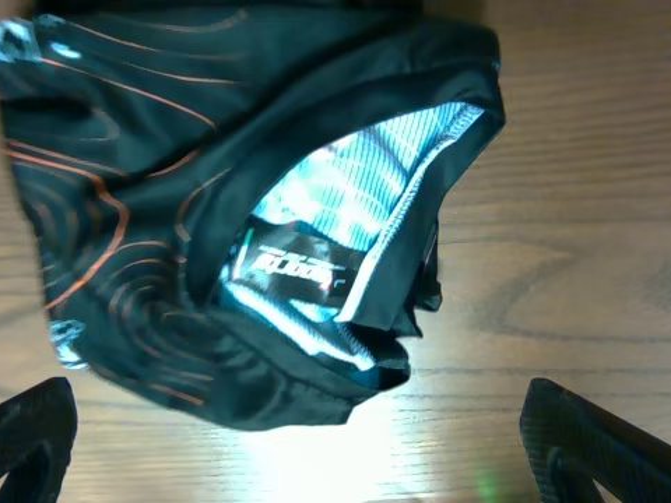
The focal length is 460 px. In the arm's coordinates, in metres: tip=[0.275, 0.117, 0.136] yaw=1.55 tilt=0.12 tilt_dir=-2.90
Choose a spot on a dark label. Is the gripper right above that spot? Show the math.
Dark label: pixel (290, 263)
Going straight down, the gripper lands at: (305, 259)
Gap right in the image ≈ -0.007 m
Gap up in the image ≈ -0.001 m
Image right, in the arm's axes = (cos(yaw), sin(yaw)) = (cos(1.55), sin(1.55)) = (0.021, 1.000)
Image up, in the arm's axes = (-sin(yaw), cos(yaw)) = (-1.000, 0.021)
Move = gap right · image right + gap up · image up = -0.007 · (0.021, 1.000) + (-0.001) · (-1.000, 0.021) = (0.001, -0.007) m
Target = tip + move = (0.275, 0.117) + (0.001, -0.007) = (0.276, 0.110) m
Length of the move = √(0.001² + (-0.007)²) = 0.007 m
Lined up (within 0.02 m)? 0.007 < 0.02, so yes
